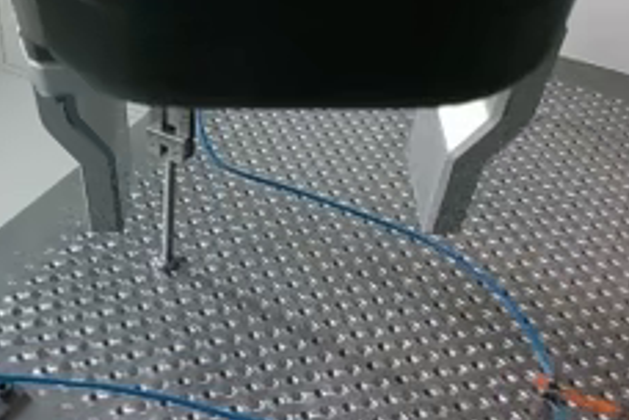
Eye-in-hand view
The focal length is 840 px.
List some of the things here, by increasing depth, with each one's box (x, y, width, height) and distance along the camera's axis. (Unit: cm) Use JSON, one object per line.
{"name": "metal clamp fixture", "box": [149, 108, 47, 166], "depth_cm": 55.7}
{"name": "metal post", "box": [160, 160, 22, 114], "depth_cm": 63.3}

